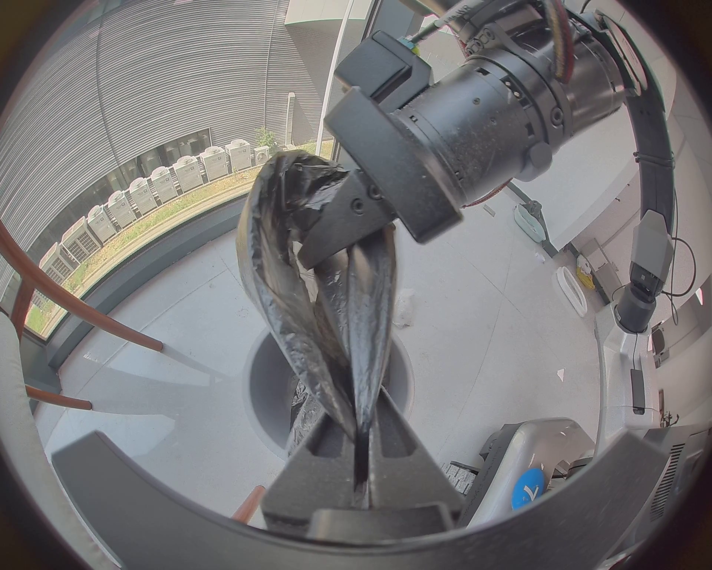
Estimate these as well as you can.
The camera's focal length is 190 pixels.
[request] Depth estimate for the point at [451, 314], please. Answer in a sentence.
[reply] Looking through the camera, the point at [451, 314] is about 25.2 in away.
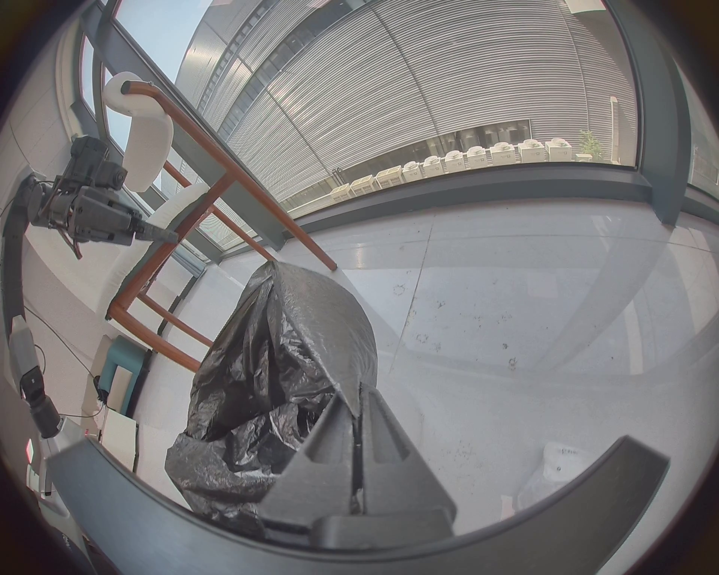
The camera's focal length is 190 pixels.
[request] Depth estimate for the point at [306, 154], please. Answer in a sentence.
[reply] Looking through the camera, the point at [306, 154] is about 25.1 in away.
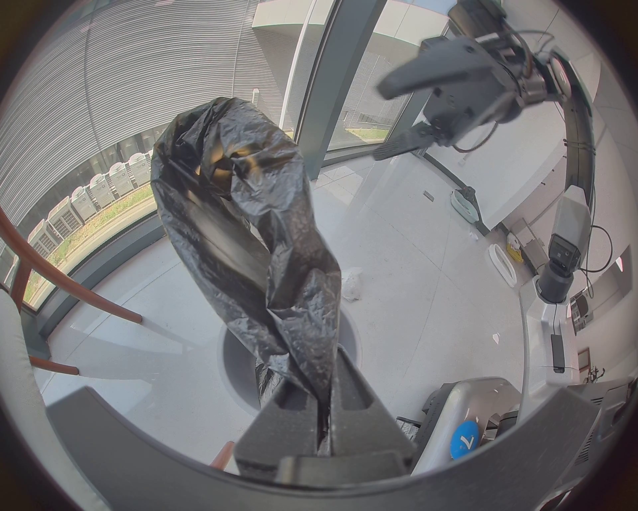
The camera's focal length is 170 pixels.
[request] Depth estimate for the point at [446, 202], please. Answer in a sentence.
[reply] Looking through the camera, the point at [446, 202] is about 58.7 in away.
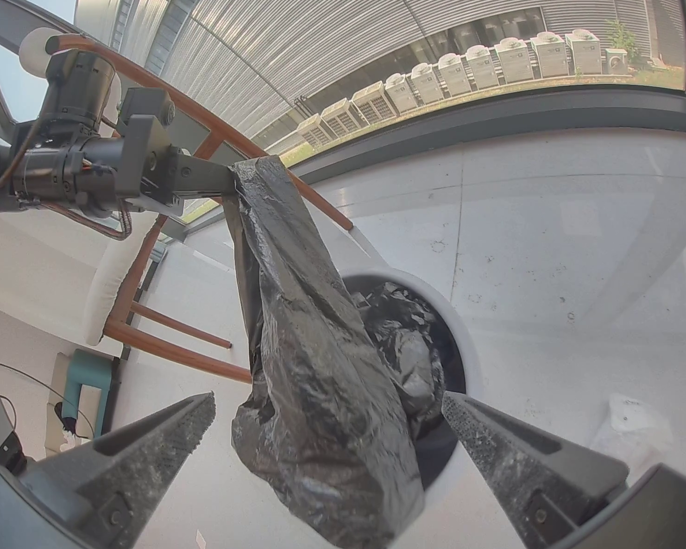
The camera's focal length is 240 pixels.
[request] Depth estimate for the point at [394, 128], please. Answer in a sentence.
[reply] Looking through the camera, the point at [394, 128] is about 24.5 in away.
